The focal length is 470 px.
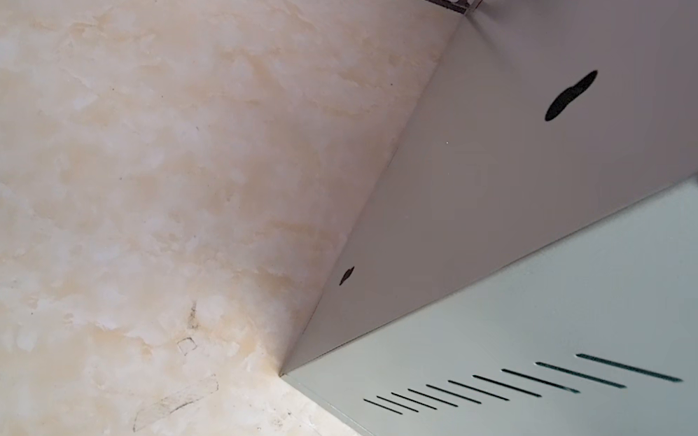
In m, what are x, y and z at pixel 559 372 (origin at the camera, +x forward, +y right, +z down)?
(0.196, 0.080, 0.057)

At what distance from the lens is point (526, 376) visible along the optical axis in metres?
0.210

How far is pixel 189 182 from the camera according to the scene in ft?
1.371

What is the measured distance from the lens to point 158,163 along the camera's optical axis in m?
0.411

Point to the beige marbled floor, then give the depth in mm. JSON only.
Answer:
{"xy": [39, 191], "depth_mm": 358}

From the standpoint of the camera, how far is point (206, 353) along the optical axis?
36.7 cm

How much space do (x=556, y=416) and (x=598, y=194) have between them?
12.3 cm

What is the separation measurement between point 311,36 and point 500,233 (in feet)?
1.417

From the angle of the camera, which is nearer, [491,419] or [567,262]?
[567,262]

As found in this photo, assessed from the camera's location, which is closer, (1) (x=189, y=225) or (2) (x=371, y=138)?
(1) (x=189, y=225)

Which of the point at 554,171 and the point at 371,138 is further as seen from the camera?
the point at 371,138

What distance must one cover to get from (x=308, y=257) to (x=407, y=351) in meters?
0.210

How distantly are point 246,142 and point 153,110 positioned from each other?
0.093 meters

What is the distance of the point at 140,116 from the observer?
422mm

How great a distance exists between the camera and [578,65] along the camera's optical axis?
209 mm

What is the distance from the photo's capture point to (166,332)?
1.181 ft

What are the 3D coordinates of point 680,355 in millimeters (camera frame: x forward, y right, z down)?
(160, 100, 40)

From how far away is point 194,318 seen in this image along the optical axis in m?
0.373
